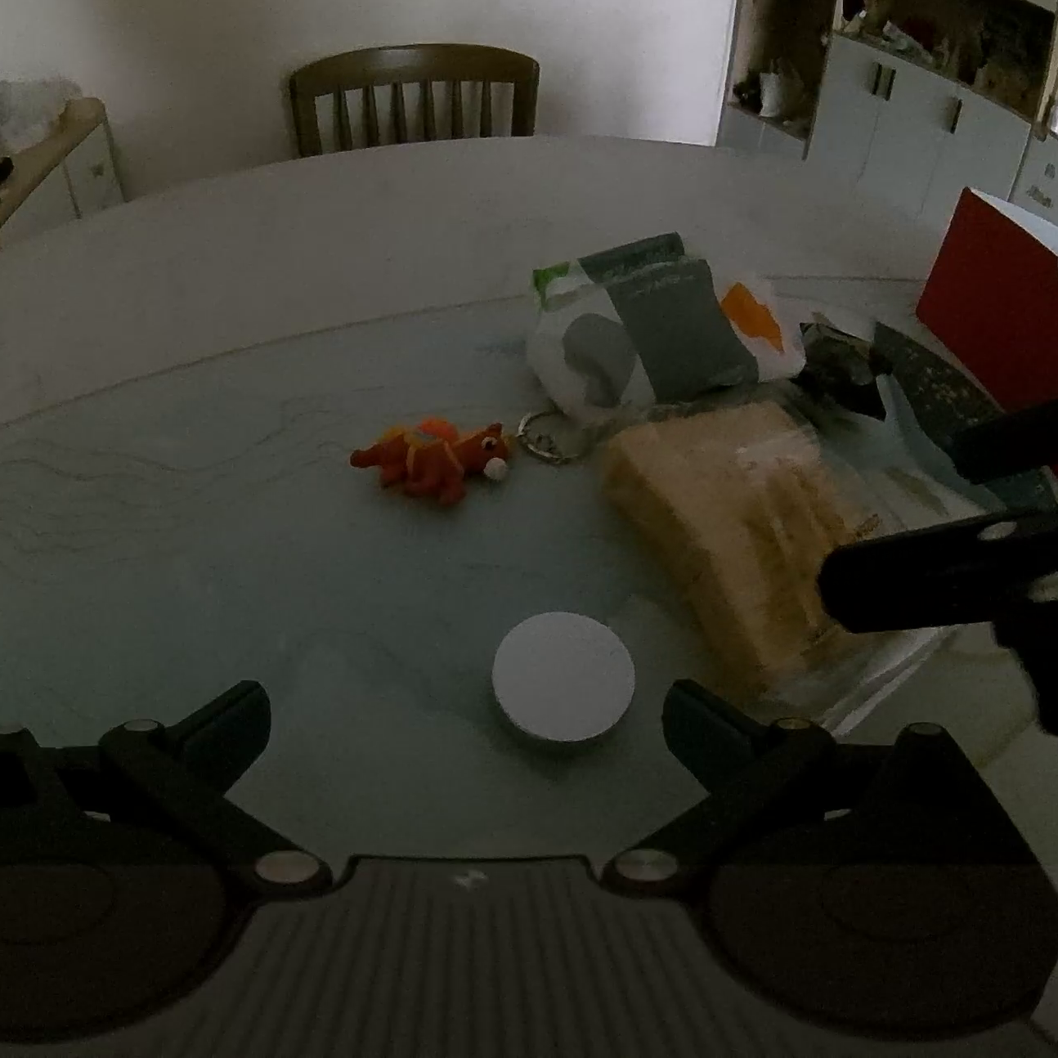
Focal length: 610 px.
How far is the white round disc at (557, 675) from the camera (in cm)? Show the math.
Real size ≈ 3.8 cm
Edge pixels: (495, 659), (631, 696)
Apparent size = √((631 - 495)² + (696 - 659)²) = 141 px
Distance from the camera = focal length × real size / apparent size = 610 × 3.8 / 141 = 16.4 cm
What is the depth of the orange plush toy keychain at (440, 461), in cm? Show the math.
Real size ≈ 5.5 cm
Edge pixels: (351, 456), (507, 466)
Apparent size = √((507 - 351)² + (466 - 456)²) = 156 px
Distance from the camera = focal length × real size / apparent size = 610 × 5.5 / 156 = 21.5 cm
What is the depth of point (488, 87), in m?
0.908
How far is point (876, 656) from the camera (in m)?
0.168
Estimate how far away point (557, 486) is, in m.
0.220
